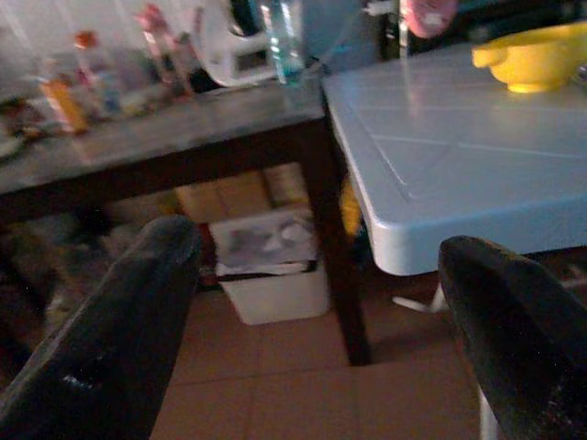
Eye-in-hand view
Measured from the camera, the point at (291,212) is 1.23 meters away.
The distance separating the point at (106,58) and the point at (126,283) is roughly 1.24 meters.
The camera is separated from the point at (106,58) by 1.08 meters.
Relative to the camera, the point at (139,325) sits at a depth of 0.06 meters.
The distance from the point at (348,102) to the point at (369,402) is 0.71 meters.
